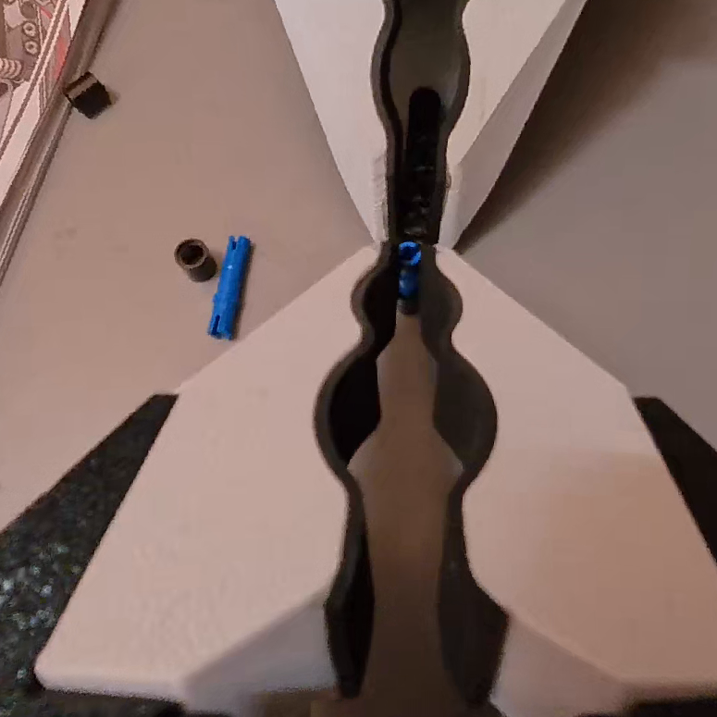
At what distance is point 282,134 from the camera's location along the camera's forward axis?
0.602ft

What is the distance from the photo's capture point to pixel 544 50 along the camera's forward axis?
0.140m

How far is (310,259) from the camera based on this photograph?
0.172m

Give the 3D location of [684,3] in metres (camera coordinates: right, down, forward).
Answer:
(0.086, -0.093, 0.187)

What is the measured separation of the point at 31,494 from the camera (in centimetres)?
16.0

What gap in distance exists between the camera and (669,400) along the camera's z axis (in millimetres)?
155

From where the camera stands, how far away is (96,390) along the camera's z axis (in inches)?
6.53

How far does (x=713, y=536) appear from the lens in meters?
0.076

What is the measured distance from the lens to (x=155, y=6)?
0.198 m

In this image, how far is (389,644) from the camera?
0.475 ft
